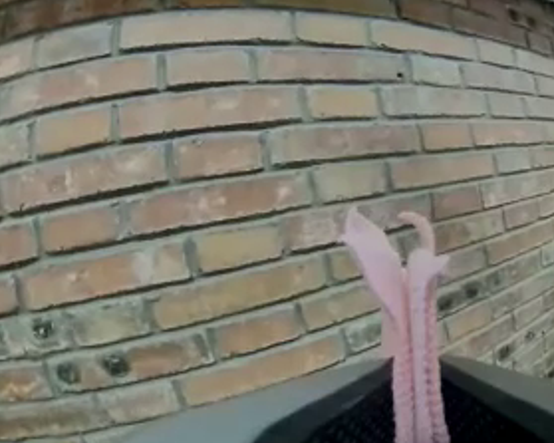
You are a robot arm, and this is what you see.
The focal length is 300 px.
The depth of pixel (163, 243) is 40.1 cm.
The depth at pixel (257, 159) is 40.8 cm.
The range from the camera to pixel (265, 86) is 40.3 cm.
